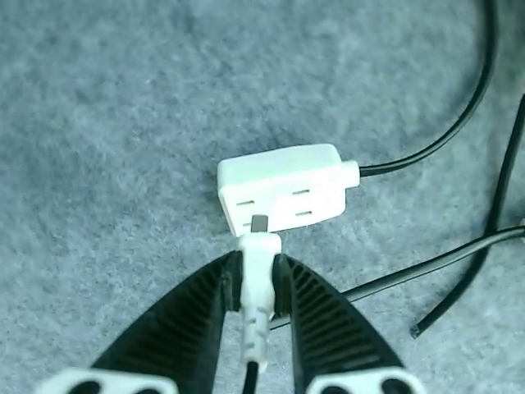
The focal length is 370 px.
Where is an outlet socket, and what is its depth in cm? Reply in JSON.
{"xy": [283, 190], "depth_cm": 14.2}
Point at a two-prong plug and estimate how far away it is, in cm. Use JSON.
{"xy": [257, 288], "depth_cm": 11.9}
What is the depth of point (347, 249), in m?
0.18
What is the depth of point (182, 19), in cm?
14.3
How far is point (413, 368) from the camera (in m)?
0.20
